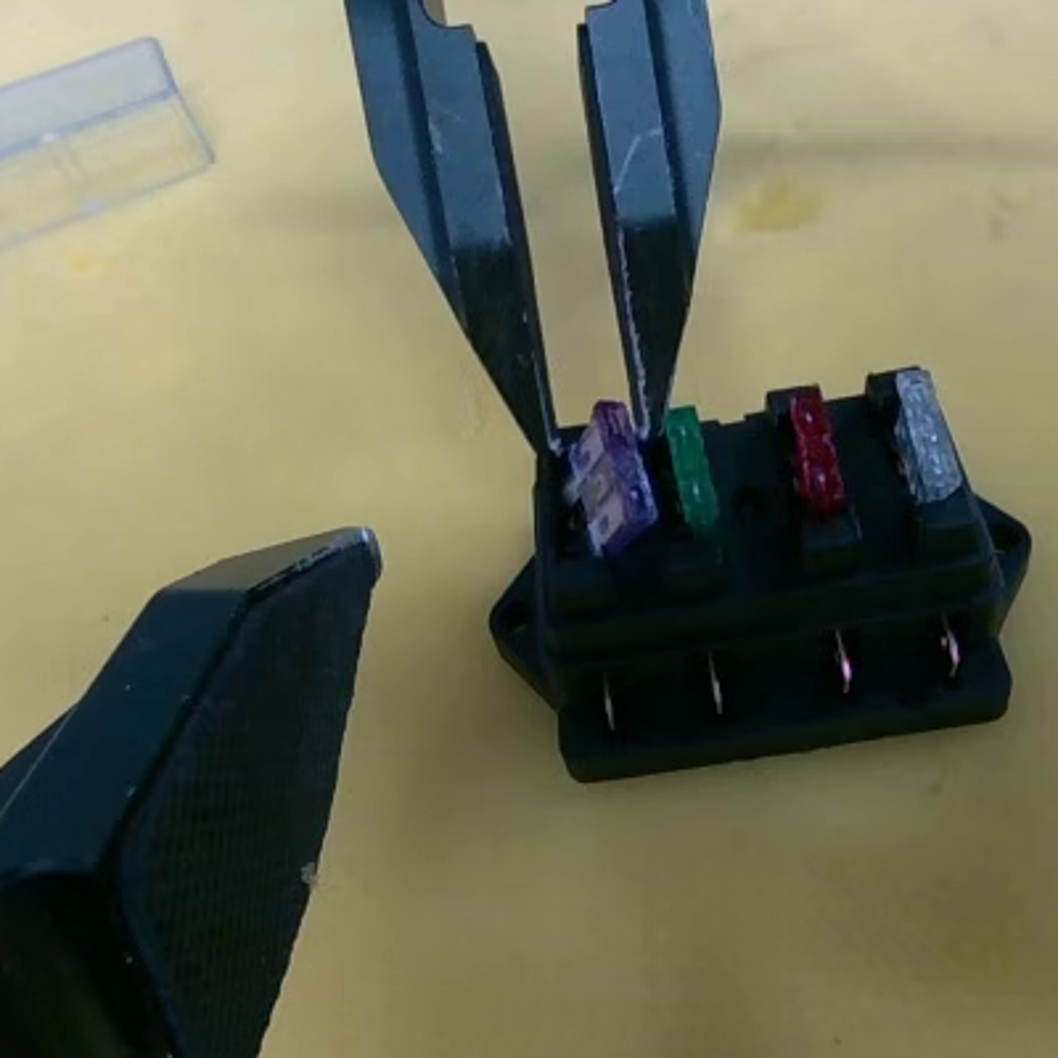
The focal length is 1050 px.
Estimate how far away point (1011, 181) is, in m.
0.219
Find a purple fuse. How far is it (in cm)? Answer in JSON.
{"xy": [609, 482], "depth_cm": 14.2}
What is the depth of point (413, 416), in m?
0.199
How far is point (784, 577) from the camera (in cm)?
13.6
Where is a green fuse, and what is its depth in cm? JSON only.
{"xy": [691, 469], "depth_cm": 13.9}
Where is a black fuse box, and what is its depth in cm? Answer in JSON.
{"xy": [784, 628], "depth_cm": 13.7}
